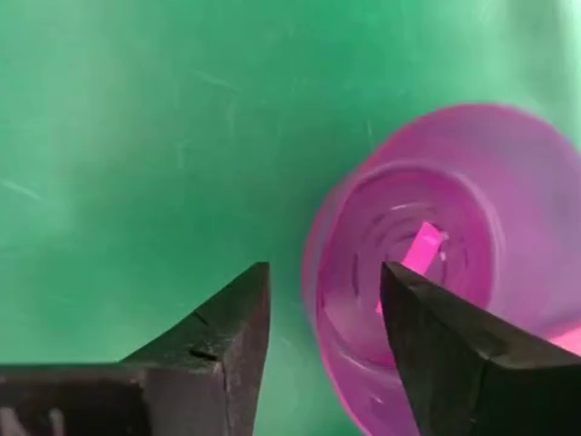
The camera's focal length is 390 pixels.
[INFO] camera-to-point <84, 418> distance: 3 cm
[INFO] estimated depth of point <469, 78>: 18 cm
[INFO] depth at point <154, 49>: 15 cm
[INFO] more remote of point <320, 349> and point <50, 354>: point <320, 349>
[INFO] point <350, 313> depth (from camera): 16 cm
